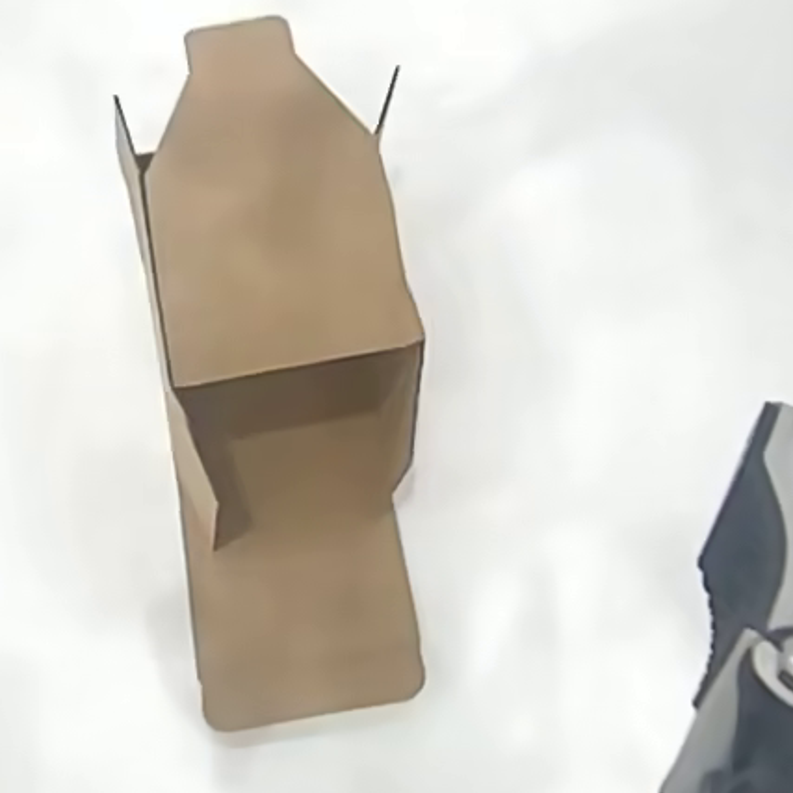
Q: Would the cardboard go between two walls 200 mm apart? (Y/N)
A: Y
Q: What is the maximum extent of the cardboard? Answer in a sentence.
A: At its longest, the cardboard measures roughly 245 mm.
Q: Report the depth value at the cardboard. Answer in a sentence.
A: The camera is separated from the cardboard by 275 mm.
